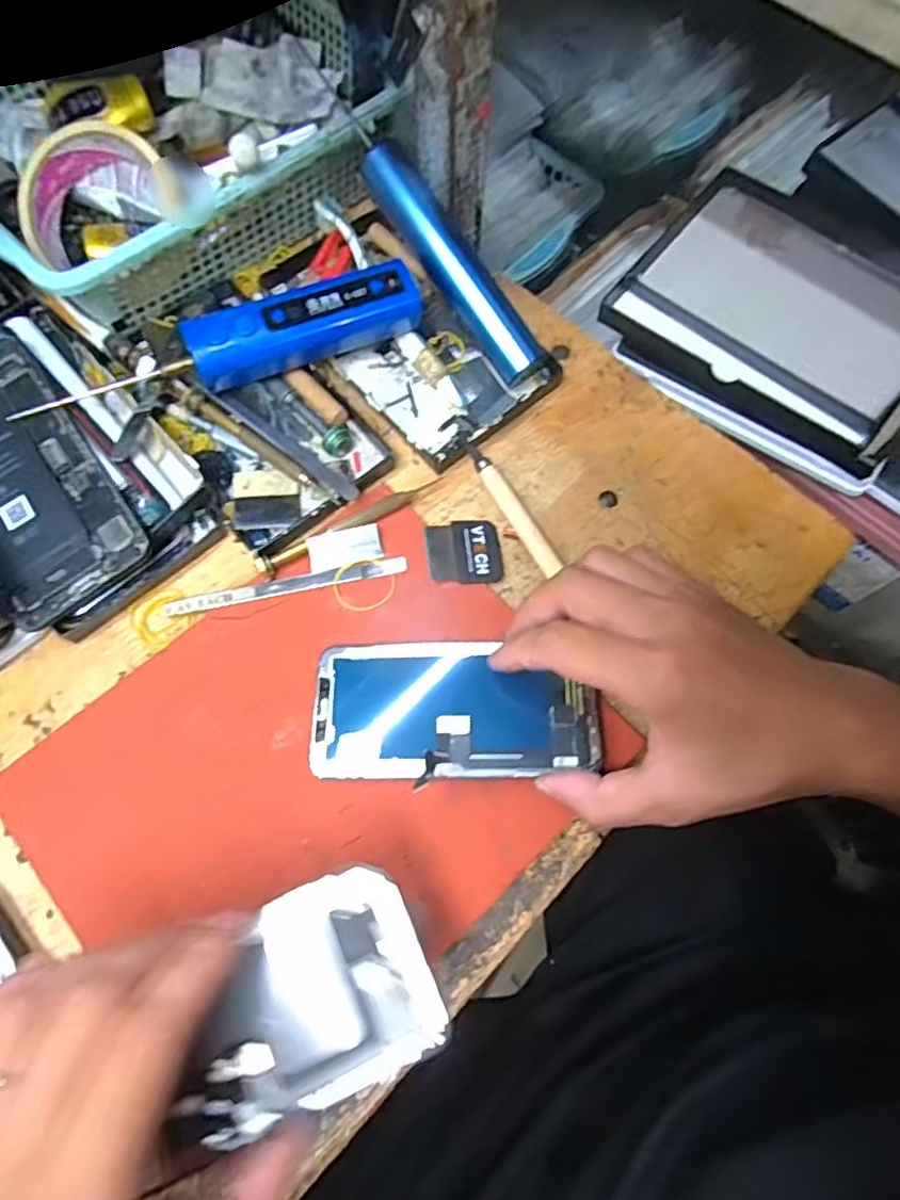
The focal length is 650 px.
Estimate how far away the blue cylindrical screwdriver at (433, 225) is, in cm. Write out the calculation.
Opposite edges: (337, 95), (534, 374)
True size parallel to the image plane ≈ 20.1 cm
Size in the image = √((534 − 337)² + (374 − 95)²) = 342 px
Depth = focal length × true size / size in the image = 650 × 20.1 / 342 = 38.2 cm
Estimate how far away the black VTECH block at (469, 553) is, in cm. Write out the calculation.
Opposite edges: (426, 554), (502, 554)
True size parallel to the image plane ≈ 4.2 cm
Size in the image = 502 − 426 = 76 px
Depth = focal length × true size / size in the image = 650 × 4.2 / 76 = 35.9 cm
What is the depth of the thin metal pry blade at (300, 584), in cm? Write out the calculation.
Opposite edges: (163, 610), (407, 563)
True size parallel to the image plane ≈ 13.4 cm
Size in the image = √((407 − 163)² + (610 − 563)²) = 248 px
Depth = focal length × true size / size in the image = 650 × 13.4 / 248 = 35.1 cm
